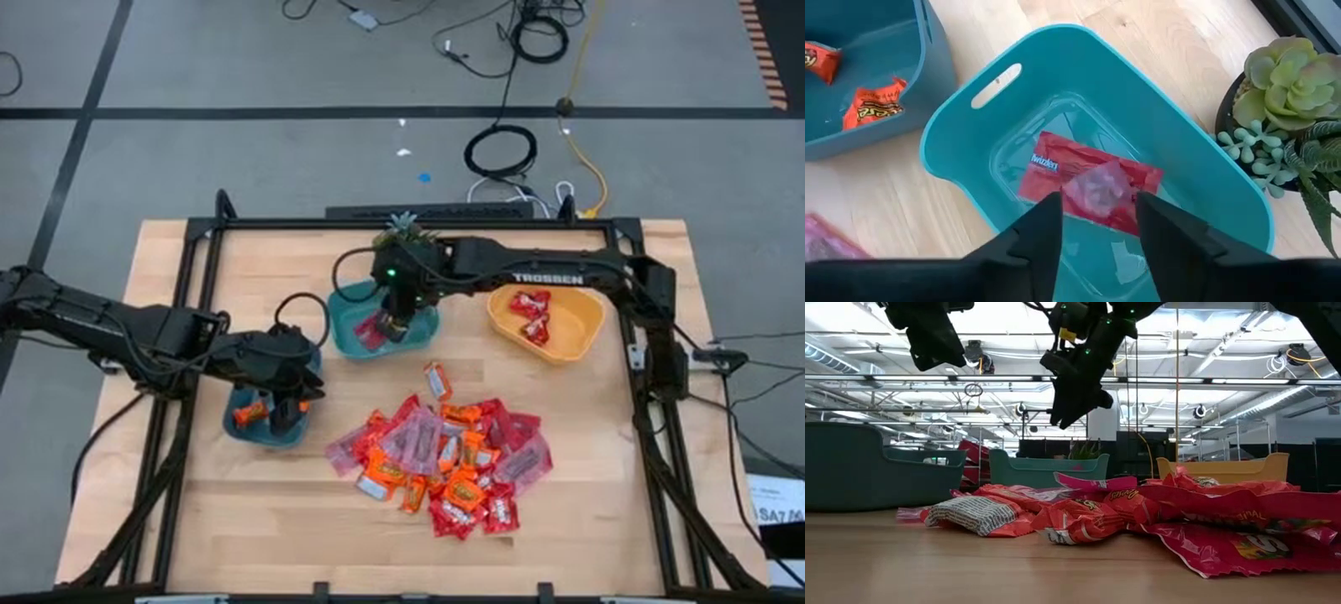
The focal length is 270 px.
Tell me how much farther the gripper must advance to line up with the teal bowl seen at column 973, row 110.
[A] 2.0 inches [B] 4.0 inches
B
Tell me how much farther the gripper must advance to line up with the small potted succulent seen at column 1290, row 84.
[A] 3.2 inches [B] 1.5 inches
A
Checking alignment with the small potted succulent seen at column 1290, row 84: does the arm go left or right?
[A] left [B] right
B
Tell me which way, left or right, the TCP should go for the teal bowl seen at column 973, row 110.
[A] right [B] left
B
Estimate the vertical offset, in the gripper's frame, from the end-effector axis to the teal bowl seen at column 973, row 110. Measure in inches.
Up by 0.6 inches.
